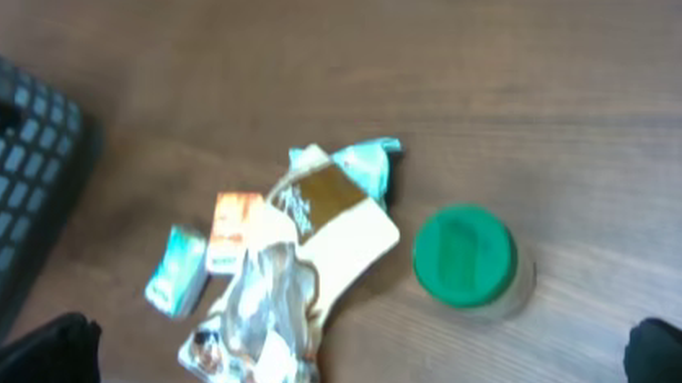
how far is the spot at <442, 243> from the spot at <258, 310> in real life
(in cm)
17.3cm
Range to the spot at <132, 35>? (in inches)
Somewhere near 29.3in.
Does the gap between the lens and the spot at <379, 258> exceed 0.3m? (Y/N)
Y.
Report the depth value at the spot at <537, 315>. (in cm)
Roughly 38.4cm from the viewpoint.
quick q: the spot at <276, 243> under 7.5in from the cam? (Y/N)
N.
